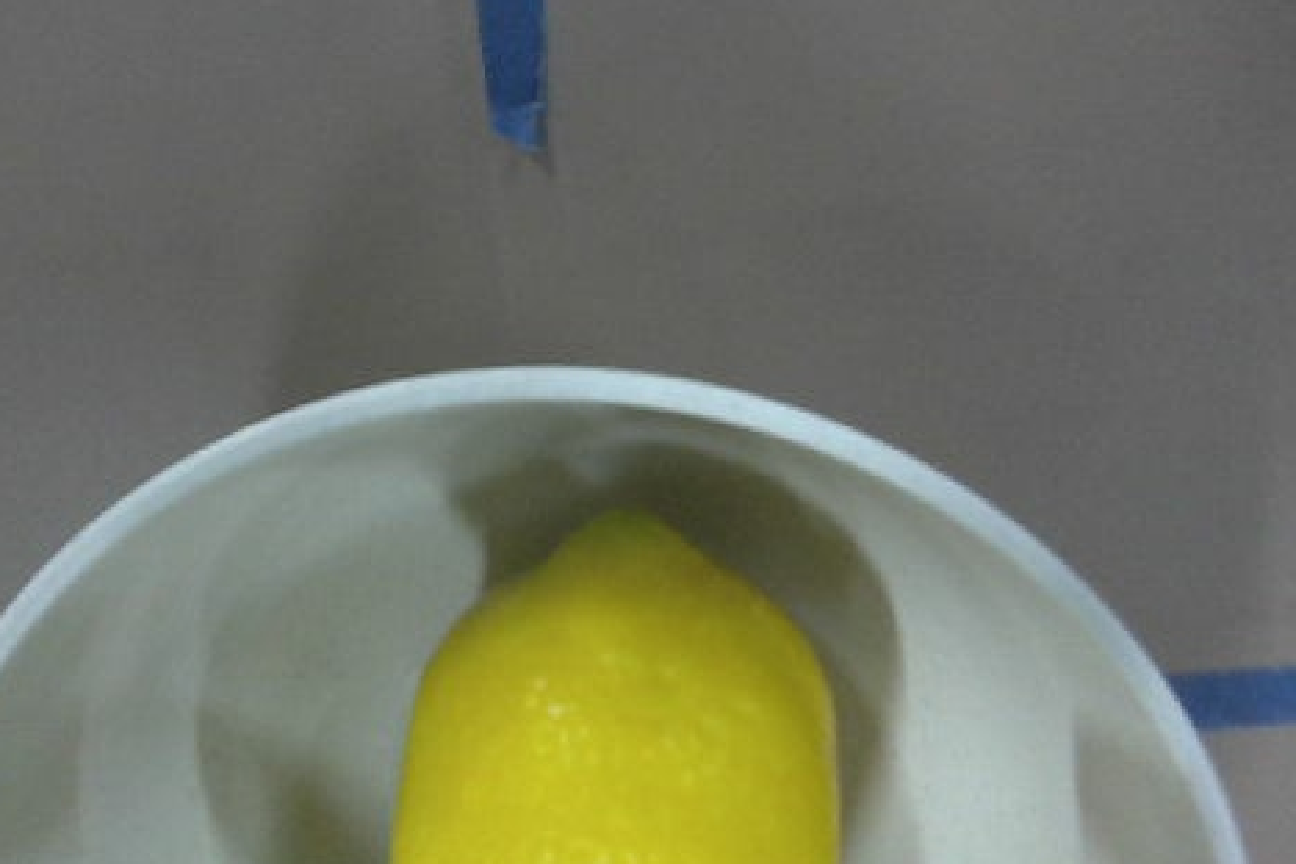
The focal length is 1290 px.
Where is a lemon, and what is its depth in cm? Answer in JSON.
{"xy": [616, 832], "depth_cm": 15.3}
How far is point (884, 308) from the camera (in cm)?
19.0
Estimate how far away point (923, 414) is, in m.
0.193
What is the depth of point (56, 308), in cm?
20.0
